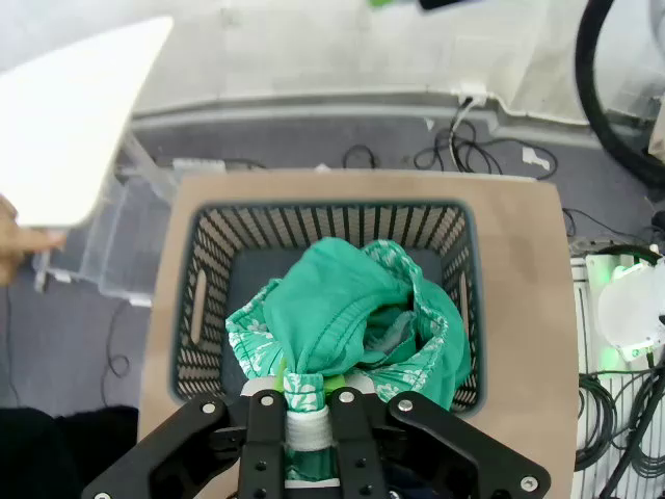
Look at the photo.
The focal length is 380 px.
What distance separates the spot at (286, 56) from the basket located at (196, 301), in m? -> 1.366
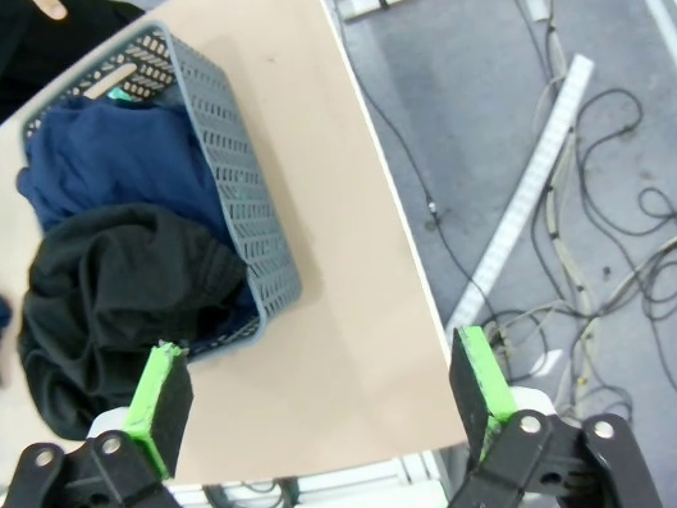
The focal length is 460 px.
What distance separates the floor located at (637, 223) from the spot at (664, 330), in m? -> 0.348
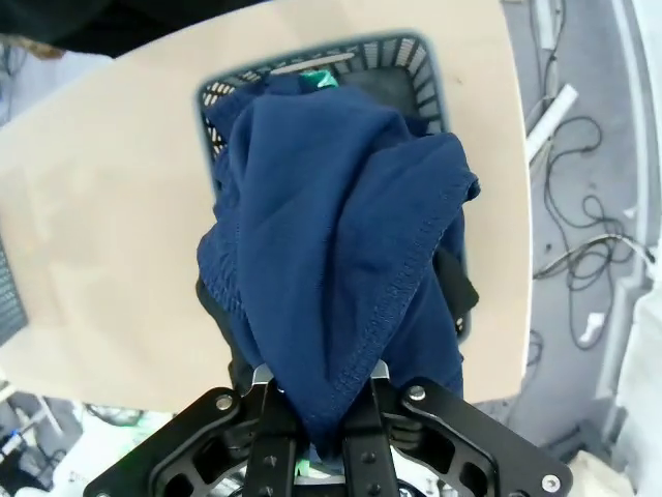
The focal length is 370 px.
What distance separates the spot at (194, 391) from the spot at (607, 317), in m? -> 1.655
